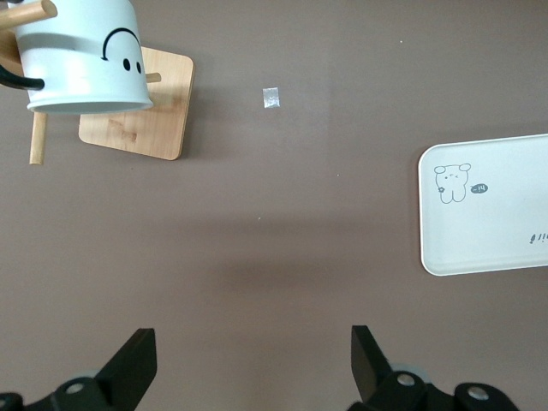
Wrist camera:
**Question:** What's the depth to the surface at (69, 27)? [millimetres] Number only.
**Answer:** 229

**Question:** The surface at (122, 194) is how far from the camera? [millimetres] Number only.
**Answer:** 543

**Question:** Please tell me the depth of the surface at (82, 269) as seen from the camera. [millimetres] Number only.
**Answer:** 563

